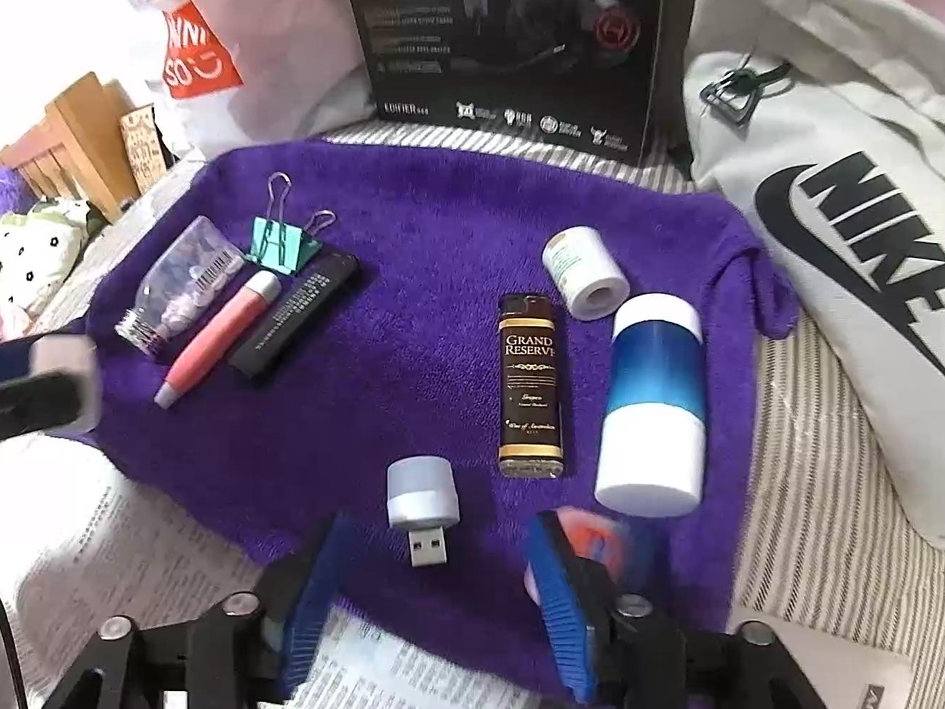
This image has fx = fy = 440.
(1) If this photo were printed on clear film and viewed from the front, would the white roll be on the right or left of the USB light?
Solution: right
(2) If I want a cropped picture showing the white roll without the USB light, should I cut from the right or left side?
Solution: left
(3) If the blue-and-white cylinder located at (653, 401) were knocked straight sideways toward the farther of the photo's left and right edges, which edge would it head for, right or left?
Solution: left
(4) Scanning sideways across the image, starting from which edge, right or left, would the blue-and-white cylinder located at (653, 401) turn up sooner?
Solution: right
